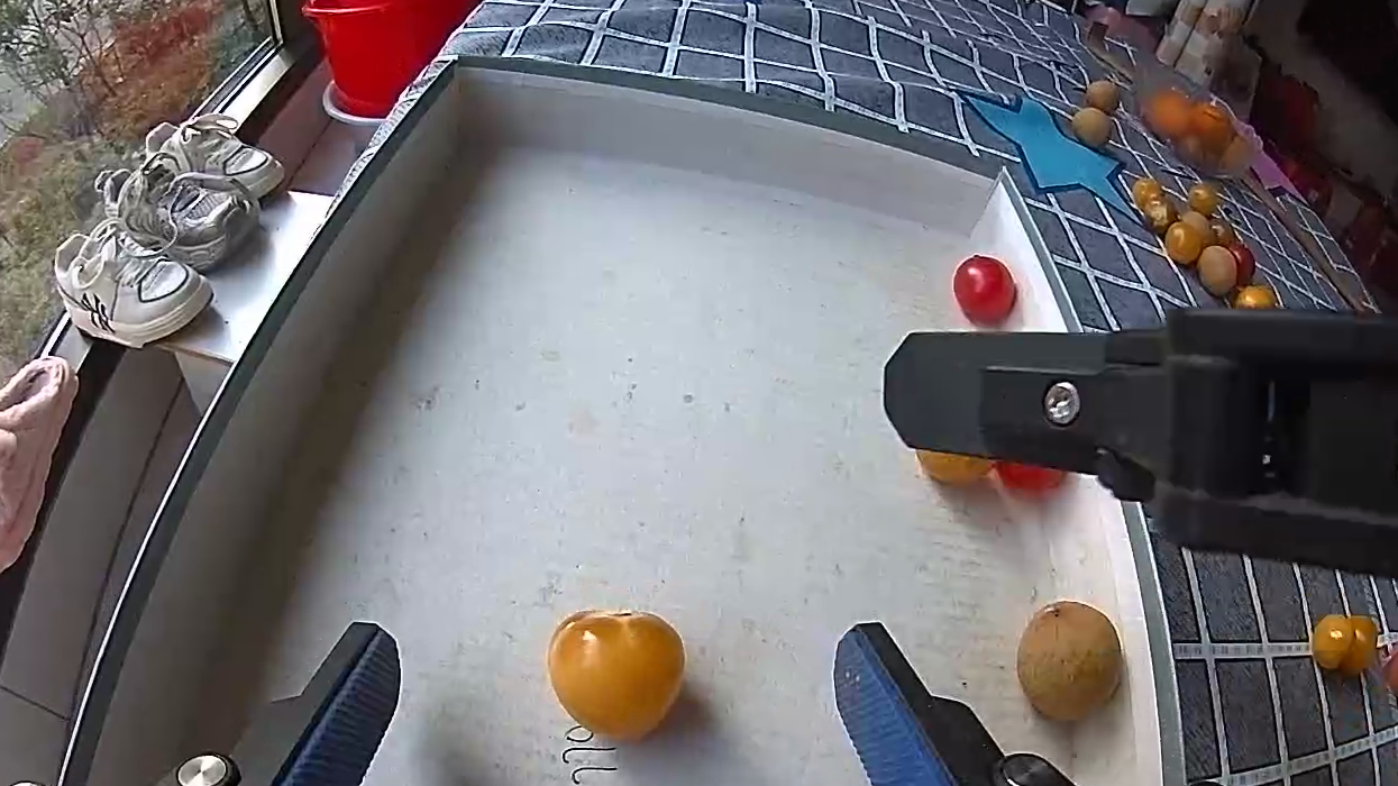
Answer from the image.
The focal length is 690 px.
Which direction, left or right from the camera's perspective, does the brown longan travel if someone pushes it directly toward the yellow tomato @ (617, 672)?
left
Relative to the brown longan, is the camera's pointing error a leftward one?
yes
